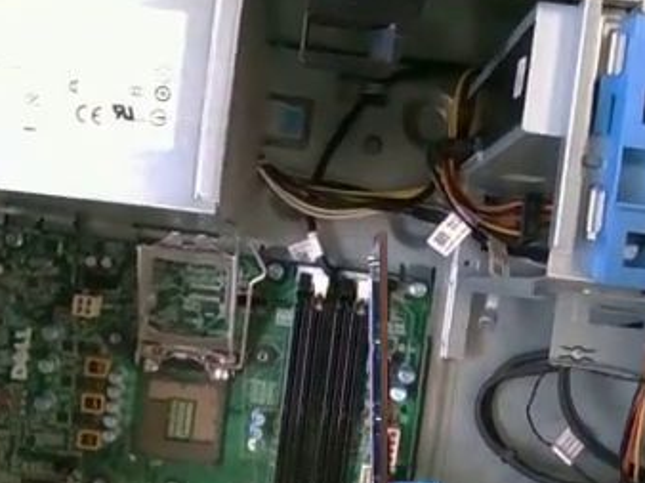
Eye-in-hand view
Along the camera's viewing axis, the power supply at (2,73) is 241 millimetres out.
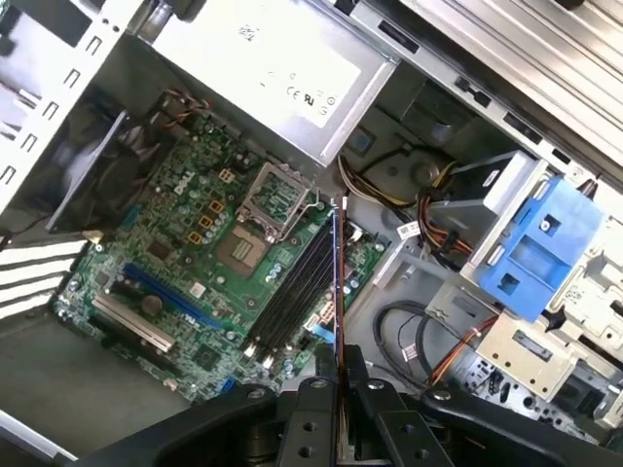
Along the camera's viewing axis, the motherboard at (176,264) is 383 millimetres out.
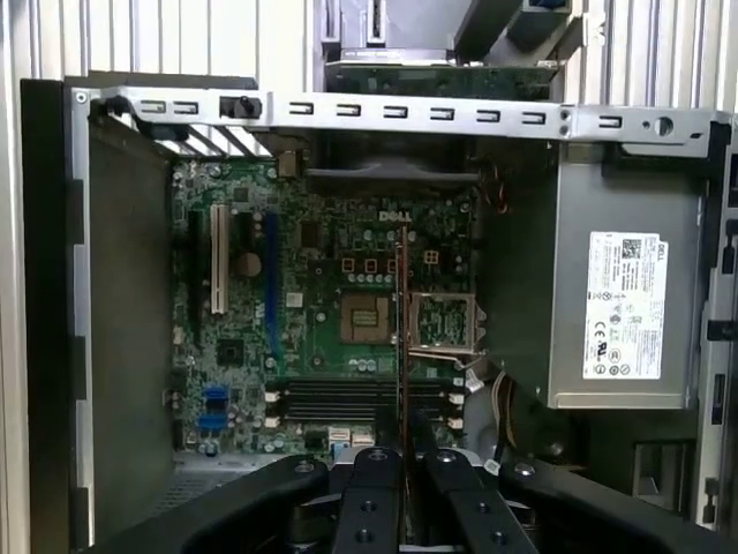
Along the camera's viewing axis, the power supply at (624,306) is 240 millimetres out.
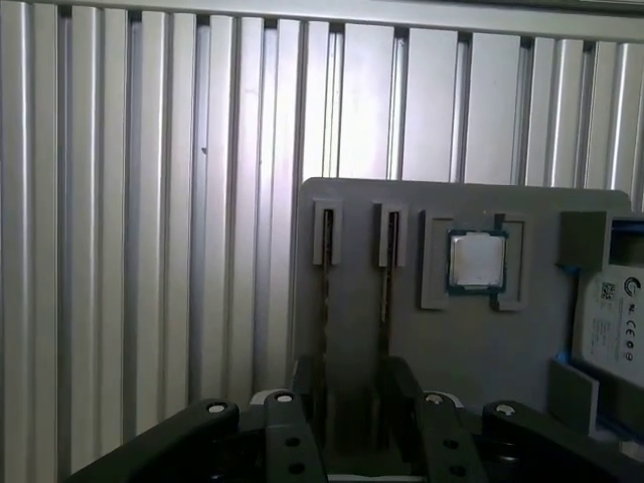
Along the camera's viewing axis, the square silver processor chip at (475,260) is 230 millimetres out.
